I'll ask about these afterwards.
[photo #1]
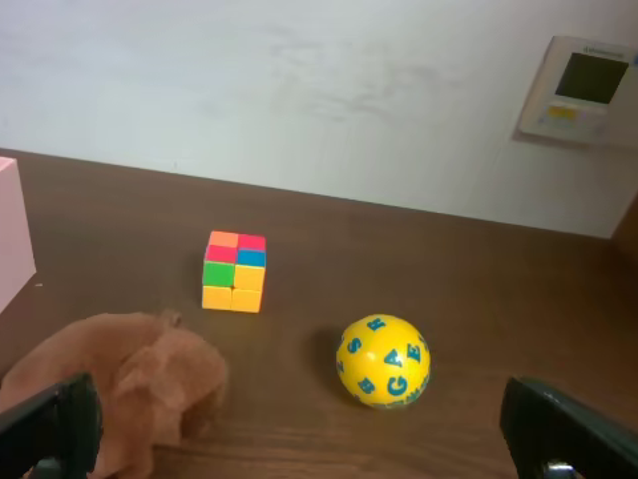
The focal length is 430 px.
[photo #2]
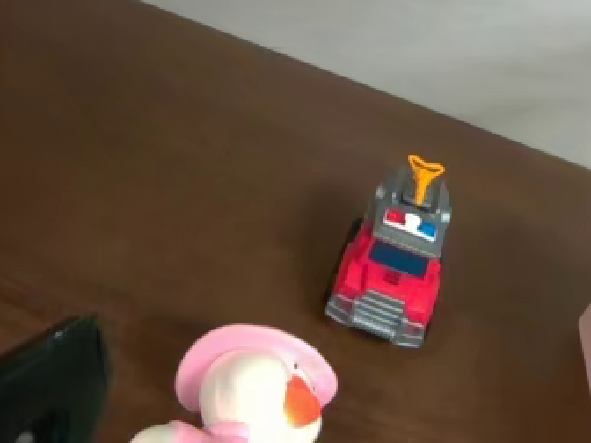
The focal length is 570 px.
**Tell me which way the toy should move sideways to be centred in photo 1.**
right

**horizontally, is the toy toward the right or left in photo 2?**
right

